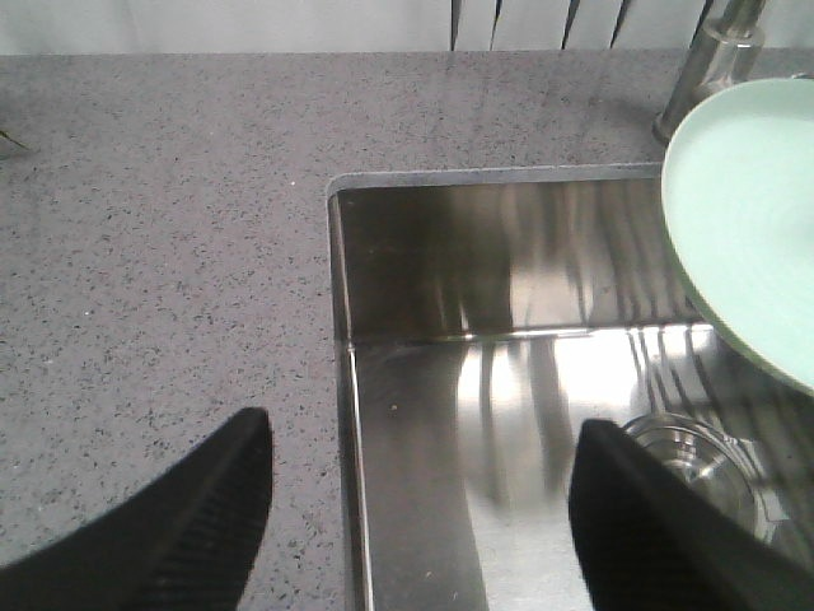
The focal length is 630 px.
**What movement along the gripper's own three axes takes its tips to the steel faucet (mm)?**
237 right, then 60 up, then 354 forward

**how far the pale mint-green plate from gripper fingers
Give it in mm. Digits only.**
326

